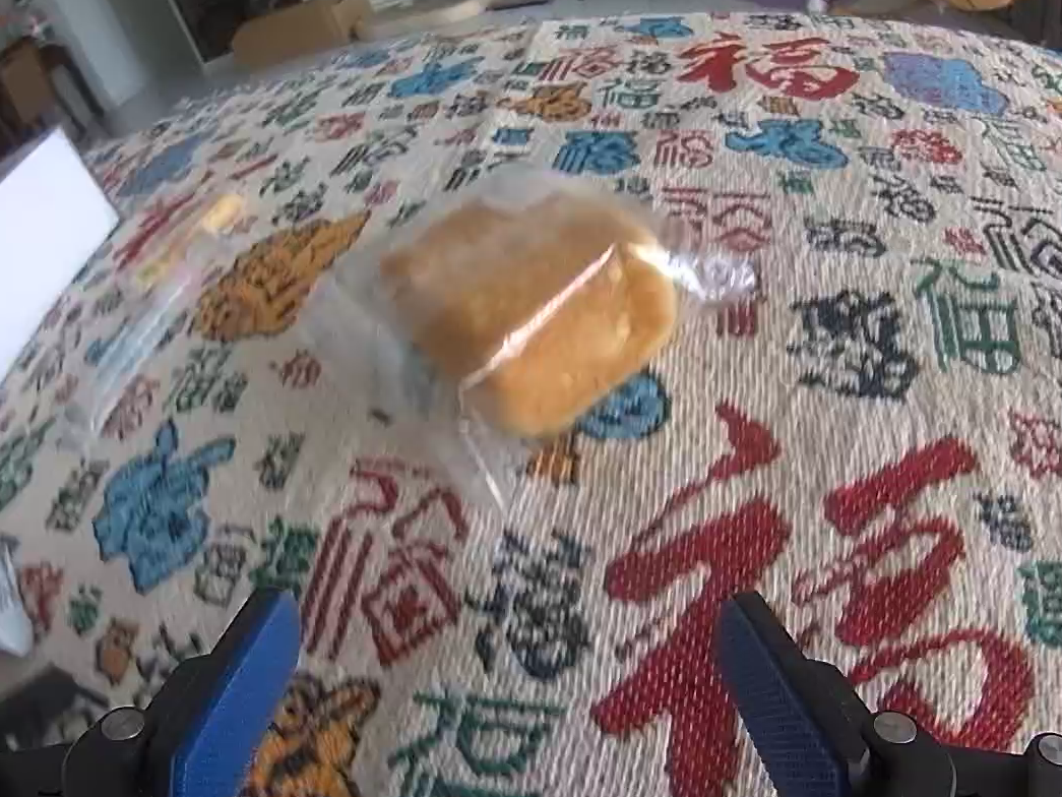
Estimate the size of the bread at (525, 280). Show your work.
Physical span ~ 7.5 cm
Opposite edges: (464, 204), (612, 387)
Apparent span = sqrt((612 - 464)**2 + (387 - 204)**2) = 235 px
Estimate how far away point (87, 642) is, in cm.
18.7
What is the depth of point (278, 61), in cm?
239.2
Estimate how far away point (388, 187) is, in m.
0.316
